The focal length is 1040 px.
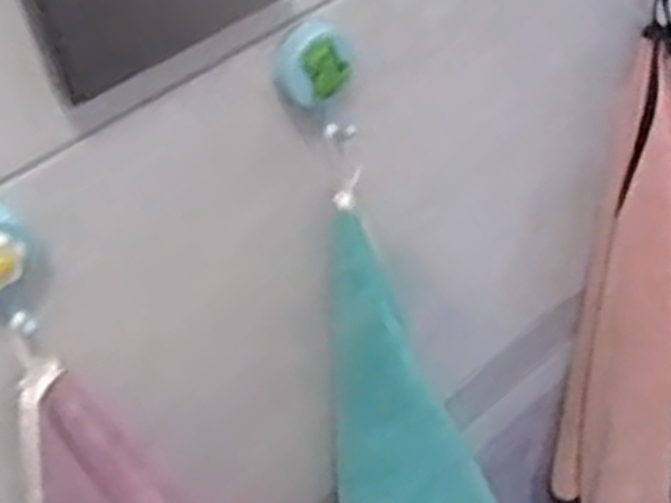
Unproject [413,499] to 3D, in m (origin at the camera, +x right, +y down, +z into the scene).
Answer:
(0.039, 0.122, 0.517)

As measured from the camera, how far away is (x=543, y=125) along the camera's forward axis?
52.3 cm

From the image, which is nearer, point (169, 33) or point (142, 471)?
point (169, 33)

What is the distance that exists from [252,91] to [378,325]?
13.1 centimetres

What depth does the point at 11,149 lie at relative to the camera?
1.053 ft

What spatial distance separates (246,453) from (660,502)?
14.19 inches

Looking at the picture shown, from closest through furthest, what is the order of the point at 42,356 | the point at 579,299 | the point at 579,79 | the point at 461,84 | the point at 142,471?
the point at 42,356 < the point at 142,471 < the point at 461,84 < the point at 579,79 < the point at 579,299

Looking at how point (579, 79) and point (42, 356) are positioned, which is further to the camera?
point (579, 79)

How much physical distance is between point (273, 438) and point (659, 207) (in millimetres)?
259

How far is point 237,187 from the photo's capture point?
1.303 ft

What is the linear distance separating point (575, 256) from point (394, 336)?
195mm

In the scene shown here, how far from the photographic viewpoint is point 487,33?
0.45 metres

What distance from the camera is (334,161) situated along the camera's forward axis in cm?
40.7

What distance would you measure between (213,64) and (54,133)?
0.197 ft

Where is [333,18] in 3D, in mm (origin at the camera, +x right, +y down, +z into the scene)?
(-1, -85, 377)

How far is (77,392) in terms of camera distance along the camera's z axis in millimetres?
377

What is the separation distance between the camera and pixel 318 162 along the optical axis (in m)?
0.41

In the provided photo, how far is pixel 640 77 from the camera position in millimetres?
536

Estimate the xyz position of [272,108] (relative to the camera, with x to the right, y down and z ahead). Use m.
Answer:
(-0.023, -0.052, 0.382)

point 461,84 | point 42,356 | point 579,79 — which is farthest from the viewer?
point 579,79

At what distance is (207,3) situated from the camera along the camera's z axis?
12.97 inches

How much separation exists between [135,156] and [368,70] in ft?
0.32

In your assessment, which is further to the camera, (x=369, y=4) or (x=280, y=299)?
(x=280, y=299)
